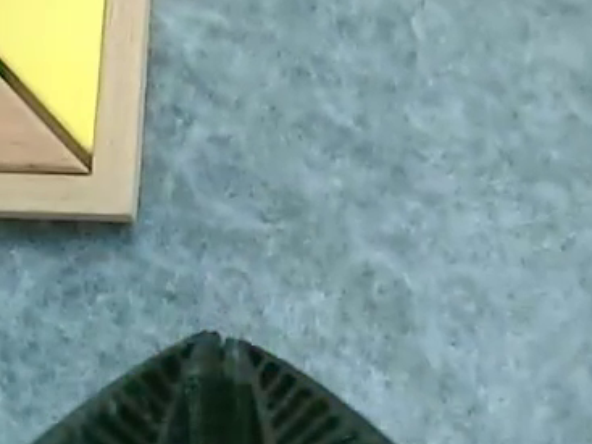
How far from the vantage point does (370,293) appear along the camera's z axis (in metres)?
0.185

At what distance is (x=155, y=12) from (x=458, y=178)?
3.59 inches

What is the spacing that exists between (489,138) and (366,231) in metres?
0.042

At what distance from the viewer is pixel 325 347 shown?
18.2cm

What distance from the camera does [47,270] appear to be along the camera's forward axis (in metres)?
0.178

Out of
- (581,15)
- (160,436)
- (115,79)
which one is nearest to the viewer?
(160,436)

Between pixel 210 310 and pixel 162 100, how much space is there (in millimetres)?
56

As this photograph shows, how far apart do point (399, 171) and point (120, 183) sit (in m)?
0.072

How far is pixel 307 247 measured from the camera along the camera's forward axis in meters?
0.185

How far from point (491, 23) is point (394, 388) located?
0.332 ft

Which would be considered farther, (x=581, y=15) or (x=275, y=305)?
(x=581, y=15)

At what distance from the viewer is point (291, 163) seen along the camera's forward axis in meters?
0.189

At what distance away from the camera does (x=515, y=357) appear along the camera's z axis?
0.186 meters

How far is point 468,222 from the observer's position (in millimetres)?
191

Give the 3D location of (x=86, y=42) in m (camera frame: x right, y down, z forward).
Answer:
(-0.052, -0.044, 0.179)

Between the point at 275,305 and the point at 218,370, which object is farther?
the point at 275,305

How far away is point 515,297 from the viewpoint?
189mm

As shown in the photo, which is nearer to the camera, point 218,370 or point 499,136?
point 218,370

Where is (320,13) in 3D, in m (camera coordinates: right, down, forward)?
(0.006, -0.056, 0.196)

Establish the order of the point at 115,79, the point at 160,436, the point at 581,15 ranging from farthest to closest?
the point at 581,15 → the point at 115,79 → the point at 160,436

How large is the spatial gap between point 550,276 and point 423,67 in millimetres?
64

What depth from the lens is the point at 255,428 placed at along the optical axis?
10.7cm

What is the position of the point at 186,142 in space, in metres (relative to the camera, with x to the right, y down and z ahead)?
(-0.028, -0.020, 0.187)
